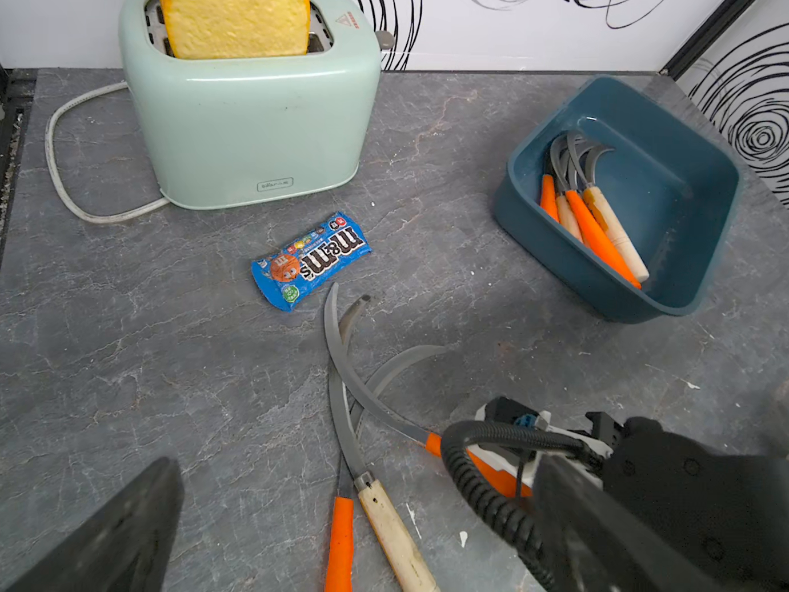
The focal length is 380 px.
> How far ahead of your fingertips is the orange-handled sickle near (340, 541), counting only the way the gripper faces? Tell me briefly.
Roughly 10.5 centimetres ahead of the tips.
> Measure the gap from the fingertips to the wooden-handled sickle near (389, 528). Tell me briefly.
25.2 centimetres.
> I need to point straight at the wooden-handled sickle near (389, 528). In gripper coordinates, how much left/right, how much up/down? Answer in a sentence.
The gripper should go 2.6 centimetres to the right and 22.5 centimetres down.
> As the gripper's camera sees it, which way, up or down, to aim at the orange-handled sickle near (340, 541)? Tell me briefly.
Down, in the camera frame.
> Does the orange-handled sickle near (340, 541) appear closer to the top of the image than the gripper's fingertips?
No.
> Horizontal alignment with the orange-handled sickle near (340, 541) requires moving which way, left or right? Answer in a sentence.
I'd say left.
